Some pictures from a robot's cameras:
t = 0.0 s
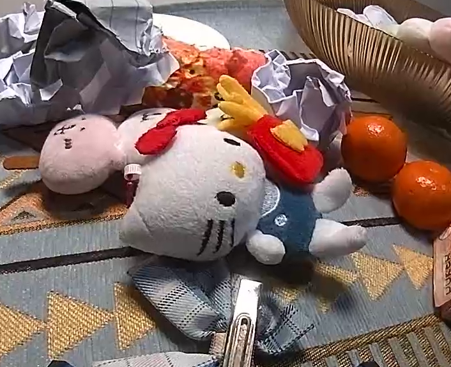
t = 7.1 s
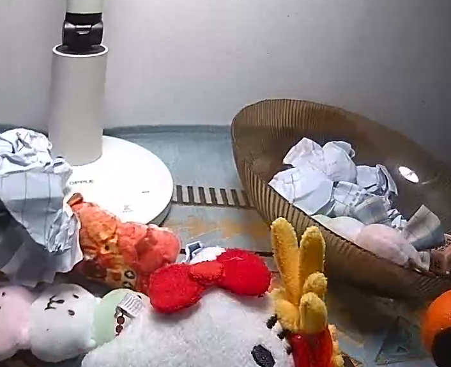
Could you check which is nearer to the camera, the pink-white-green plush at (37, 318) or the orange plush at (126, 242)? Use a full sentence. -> Between the pink-white-green plush at (37, 318) and the orange plush at (126, 242), the one closer to the camera is the pink-white-green plush.
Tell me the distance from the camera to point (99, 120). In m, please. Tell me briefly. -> Along the camera's viewing axis, point (99, 120) is 0.323 metres out.
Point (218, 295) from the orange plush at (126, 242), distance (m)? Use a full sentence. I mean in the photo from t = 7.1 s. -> The direct distance between point (218, 295) and the orange plush at (126, 242) works out to 0.144 metres.
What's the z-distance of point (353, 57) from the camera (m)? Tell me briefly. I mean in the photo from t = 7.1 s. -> The depth of point (353, 57) is 0.410 metres.
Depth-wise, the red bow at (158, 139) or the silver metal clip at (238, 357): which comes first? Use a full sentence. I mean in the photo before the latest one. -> Of the red bow at (158, 139) and the silver metal clip at (238, 357), the lower depth value goes to the silver metal clip.
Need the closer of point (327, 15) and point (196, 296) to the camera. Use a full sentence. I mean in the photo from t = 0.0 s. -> Checking point (327, 15) against point (196, 296), the one with less depth is point (196, 296).
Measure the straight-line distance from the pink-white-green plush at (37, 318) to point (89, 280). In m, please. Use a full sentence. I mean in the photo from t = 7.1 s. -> In the real scene, the pink-white-green plush at (37, 318) and point (89, 280) are separated by 0.068 metres, point to point.
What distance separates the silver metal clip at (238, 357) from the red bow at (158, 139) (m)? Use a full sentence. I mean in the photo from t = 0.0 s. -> Taking depth into account, the silver metal clip at (238, 357) and the red bow at (158, 139) are 0.081 metres apart.
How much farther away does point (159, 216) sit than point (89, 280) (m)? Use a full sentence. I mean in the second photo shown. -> The distance from the camera to point (159, 216) exceeds that to point (89, 280) by 0.050 metres.
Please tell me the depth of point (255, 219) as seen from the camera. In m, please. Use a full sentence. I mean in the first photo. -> Seen from the camera, point (255, 219) lies at a depth of 0.146 metres.
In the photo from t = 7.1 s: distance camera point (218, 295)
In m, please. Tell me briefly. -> Looking through the camera, point (218, 295) is about 0.093 metres away.
